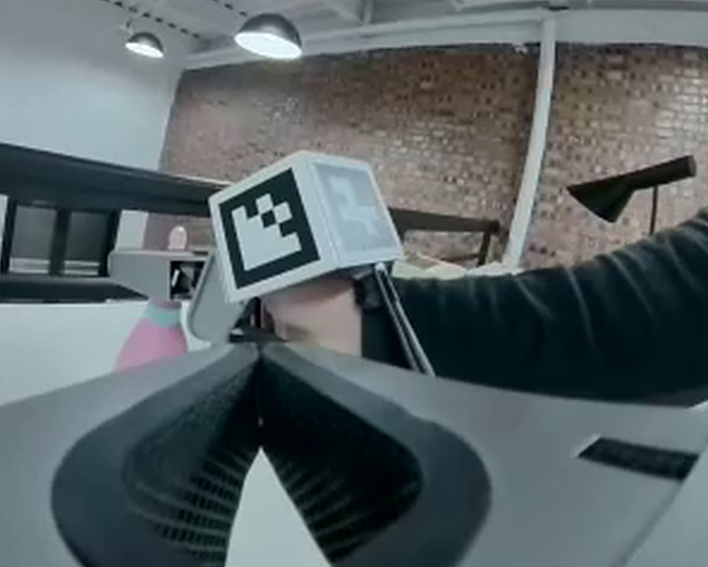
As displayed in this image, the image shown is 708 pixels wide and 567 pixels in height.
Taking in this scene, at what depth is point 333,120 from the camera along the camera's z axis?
437.0 centimetres

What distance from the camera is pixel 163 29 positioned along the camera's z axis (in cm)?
437.9

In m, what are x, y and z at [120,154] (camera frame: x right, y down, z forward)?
(-3.830, -1.967, 4.859)

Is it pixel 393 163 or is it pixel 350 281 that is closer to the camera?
pixel 350 281

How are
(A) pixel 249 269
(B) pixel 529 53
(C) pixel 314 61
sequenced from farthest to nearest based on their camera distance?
(C) pixel 314 61 → (B) pixel 529 53 → (A) pixel 249 269

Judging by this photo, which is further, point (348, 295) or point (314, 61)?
point (314, 61)

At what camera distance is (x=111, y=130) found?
4.536 metres

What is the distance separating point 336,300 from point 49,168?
21.50 inches

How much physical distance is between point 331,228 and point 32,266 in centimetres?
716.5

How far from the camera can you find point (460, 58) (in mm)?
3625

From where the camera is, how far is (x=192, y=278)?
243 mm

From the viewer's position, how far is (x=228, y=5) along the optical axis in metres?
3.963

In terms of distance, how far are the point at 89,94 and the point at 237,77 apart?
2.438 meters

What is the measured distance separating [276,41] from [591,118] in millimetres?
3263

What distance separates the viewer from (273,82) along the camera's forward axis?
455.8 cm

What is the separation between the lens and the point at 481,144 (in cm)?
382.1

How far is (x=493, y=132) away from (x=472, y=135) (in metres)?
0.237

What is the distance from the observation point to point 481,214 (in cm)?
402.0

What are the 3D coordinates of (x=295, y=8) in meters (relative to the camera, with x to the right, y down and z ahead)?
(-0.664, -3.747, 3.958)

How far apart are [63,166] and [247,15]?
5.524 m

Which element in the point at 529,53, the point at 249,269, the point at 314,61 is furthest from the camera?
the point at 314,61

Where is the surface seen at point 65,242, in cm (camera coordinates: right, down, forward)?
(-494.4, -40.5, 506.7)

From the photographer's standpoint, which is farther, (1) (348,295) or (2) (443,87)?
(2) (443,87)
